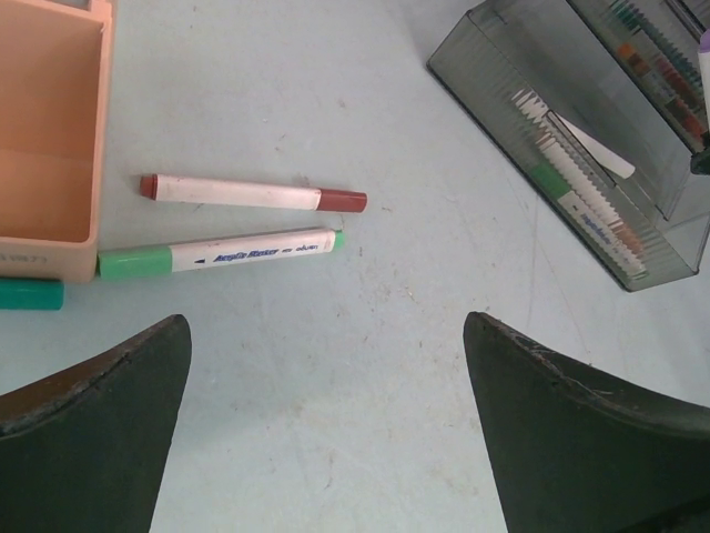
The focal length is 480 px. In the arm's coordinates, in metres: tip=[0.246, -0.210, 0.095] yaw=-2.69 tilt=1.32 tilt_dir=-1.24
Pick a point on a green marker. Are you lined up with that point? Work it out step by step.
Green marker: at (216, 253)
Where the gripper would land if lowered straight down: (246, 376)
Error right in the image ≈ -0.020 m
Error up in the image ≈ 0.054 m
Image right, in the arm's axes = (cos(yaw), sin(yaw)) = (cos(-2.69), sin(-2.69)) = (-0.900, -0.436)
Image up, in the arm's axes = (-sin(yaw), cos(yaw)) = (0.436, -0.900)
Move = error right × image right + error up × image up = -0.020 × (-0.900, -0.436) + 0.054 × (0.436, -0.900) = (0.042, -0.040) m
Target = tip + move = (0.246, -0.210) + (0.042, -0.040) = (0.288, -0.250) m
Distance to move = √(0.042² + (-0.040)²) = 0.058 m
Lined up (within 0.02 m)? 0.058 ≥ 0.02, so no
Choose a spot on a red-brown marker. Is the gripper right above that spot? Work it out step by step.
Red-brown marker: at (251, 192)
Where the gripper would land if lowered straight down: (246, 376)
Error right in the image ≈ -0.006 m
Error up in the image ≈ 0.092 m
Image right, in the arm's axes = (cos(yaw), sin(yaw)) = (cos(-2.69), sin(-2.69)) = (-0.900, -0.436)
Image up, in the arm's axes = (-sin(yaw), cos(yaw)) = (0.436, -0.900)
Move = error right × image right + error up × image up = -0.006 × (-0.900, -0.436) + 0.092 × (0.436, -0.900) = (0.046, -0.080) m
Target = tip + move = (0.246, -0.210) + (0.046, -0.080) = (0.292, -0.290) m
Distance to move = √(0.046² + (-0.080)²) = 0.092 m
Lined up (within 0.02 m)? 0.092 ≥ 0.02, so no
